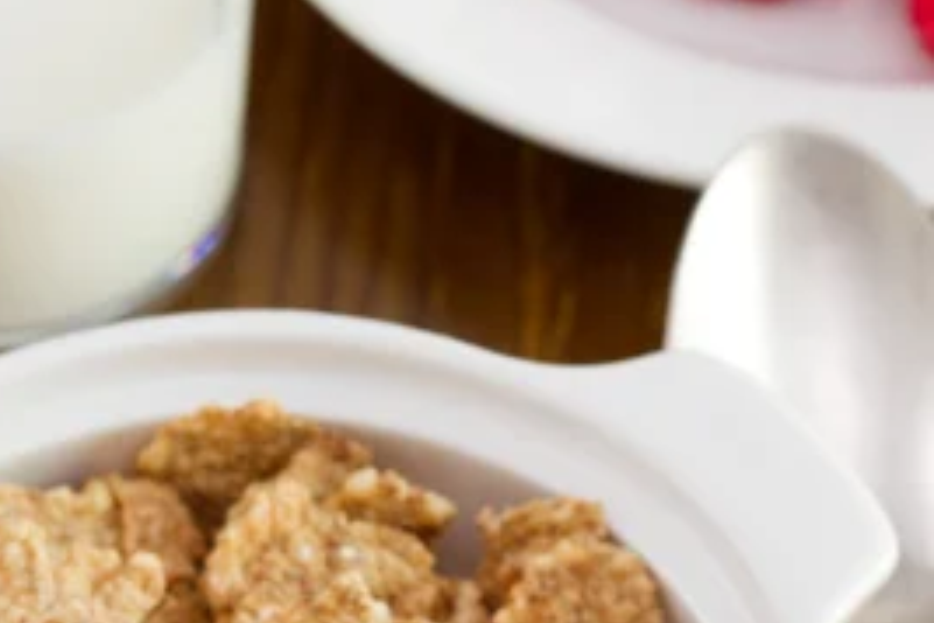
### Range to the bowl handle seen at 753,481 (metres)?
0.43 metres or so.

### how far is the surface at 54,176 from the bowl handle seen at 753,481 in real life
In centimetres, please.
10 centimetres

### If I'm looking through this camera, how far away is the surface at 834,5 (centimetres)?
About 52 centimetres.

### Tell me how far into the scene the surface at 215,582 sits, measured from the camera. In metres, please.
Close to 0.44 metres.

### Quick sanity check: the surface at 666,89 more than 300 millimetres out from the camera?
Yes.

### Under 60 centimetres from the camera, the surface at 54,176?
Yes.

